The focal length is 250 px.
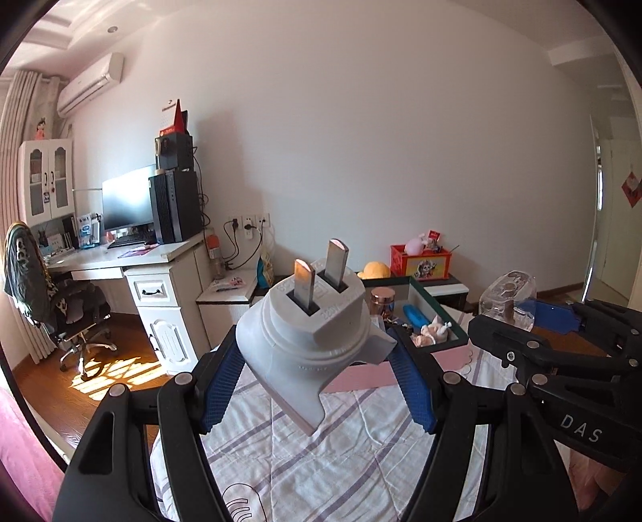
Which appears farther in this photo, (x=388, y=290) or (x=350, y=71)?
(x=350, y=71)

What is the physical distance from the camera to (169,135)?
1007 mm

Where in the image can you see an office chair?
[64,317]

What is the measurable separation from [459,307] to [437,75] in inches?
59.96

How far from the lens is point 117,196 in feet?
3.94

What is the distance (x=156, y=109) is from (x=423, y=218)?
196.3 cm

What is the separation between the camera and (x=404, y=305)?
1.566 ft

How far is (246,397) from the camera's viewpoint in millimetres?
285

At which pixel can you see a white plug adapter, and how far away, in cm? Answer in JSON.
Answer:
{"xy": [313, 341], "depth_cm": 7.2}

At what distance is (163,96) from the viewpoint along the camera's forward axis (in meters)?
1.16

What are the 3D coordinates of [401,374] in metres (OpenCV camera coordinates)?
(0.037, 0.047, 0.093)

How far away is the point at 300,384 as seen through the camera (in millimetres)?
81

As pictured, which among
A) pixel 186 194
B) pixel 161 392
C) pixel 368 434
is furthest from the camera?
pixel 186 194

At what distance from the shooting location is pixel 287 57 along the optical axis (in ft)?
3.72

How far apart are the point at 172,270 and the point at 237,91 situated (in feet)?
3.68

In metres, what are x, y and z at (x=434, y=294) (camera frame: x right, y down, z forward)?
(0.627, 0.162, 1.192)

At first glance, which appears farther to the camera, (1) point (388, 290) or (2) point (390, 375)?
(1) point (388, 290)

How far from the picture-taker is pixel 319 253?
151.8 cm

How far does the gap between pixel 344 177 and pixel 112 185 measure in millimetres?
1544
